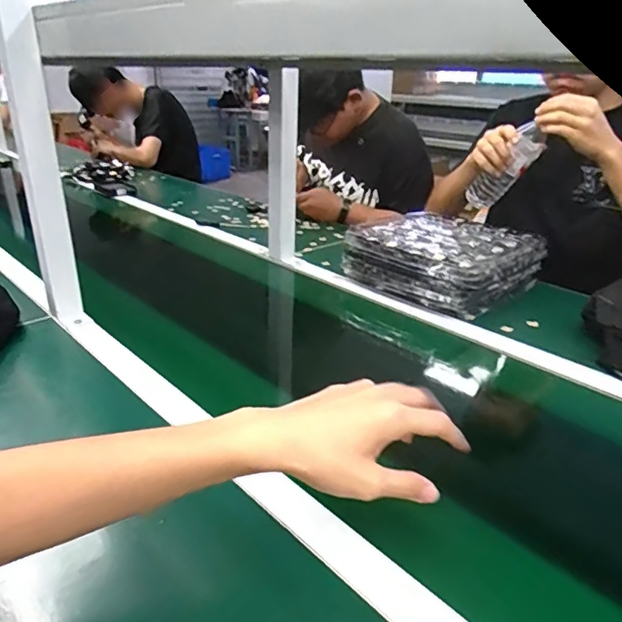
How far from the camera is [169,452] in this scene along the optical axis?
0.34 meters

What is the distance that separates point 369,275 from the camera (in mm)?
973

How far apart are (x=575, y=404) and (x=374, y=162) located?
80.0cm

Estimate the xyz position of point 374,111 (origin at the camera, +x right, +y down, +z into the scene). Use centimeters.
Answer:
(16.7, -52.7, 137.0)

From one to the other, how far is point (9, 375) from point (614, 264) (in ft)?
3.95

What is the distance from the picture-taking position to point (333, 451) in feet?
1.24

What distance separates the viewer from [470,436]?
54.83 inches

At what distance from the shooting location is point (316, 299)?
1.10 meters

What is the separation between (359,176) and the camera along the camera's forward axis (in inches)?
55.97

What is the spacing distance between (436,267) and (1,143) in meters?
2.38

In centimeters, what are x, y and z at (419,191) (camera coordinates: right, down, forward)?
(29.5, -32.3, 140.8)

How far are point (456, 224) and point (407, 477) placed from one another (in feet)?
2.42

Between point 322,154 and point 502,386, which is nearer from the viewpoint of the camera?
point 502,386

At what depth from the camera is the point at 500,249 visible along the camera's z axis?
0.91 m

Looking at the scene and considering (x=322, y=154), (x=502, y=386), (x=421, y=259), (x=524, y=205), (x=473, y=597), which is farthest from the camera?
(x=322, y=154)

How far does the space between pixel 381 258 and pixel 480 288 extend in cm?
18.1

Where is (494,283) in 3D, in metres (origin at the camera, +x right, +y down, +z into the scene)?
(0.306, -0.046, 0.868)

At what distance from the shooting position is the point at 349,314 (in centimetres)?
104.0

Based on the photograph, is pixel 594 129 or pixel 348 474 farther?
pixel 594 129

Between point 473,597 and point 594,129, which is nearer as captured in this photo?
point 473,597

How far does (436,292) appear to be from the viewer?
0.86 metres

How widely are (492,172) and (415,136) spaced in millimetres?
378

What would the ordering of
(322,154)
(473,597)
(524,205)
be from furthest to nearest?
(322,154) → (524,205) → (473,597)
